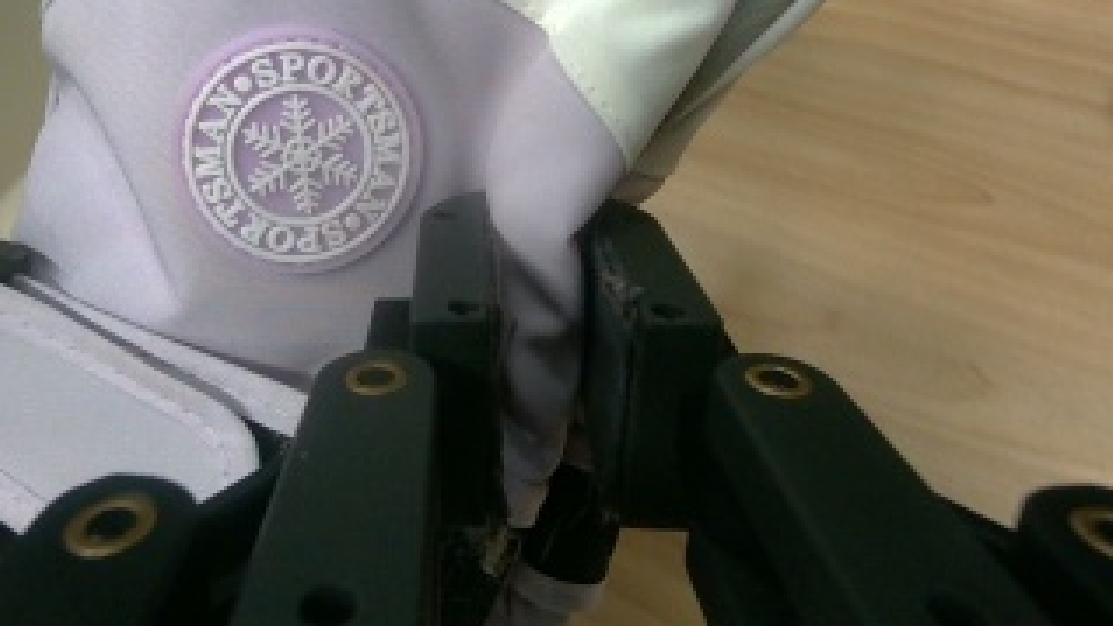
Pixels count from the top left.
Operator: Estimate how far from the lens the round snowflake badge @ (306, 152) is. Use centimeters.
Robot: 8.9 cm
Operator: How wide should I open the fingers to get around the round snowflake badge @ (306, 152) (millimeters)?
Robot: 28 mm
